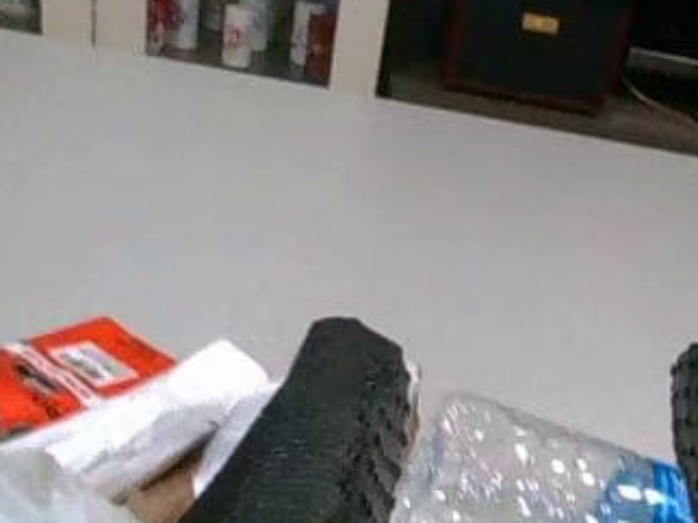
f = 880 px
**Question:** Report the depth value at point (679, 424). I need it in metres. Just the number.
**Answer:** 0.101

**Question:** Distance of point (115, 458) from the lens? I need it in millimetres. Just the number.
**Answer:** 258

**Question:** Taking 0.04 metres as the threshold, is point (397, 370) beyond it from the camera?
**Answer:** Yep.

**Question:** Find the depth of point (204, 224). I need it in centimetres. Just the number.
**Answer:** 45.7

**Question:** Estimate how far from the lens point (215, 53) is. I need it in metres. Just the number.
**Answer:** 1.194

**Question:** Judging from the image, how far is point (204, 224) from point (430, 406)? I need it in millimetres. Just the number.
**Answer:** 178

